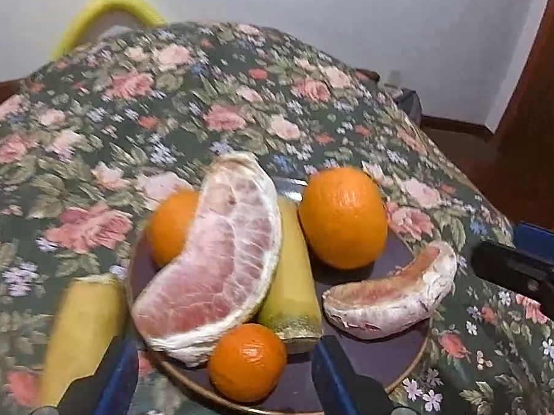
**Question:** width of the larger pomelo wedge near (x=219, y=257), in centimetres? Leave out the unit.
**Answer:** 4.7

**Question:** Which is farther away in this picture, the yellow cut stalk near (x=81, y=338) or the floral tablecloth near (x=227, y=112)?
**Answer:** floral tablecloth

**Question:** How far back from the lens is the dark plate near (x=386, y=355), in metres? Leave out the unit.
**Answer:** 0.193

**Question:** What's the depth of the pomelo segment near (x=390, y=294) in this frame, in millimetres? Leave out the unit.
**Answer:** 206

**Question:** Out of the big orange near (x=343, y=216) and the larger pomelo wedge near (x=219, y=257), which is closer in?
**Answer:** larger pomelo wedge

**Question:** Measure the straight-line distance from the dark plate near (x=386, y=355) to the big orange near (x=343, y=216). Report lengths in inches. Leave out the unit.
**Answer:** 3.4

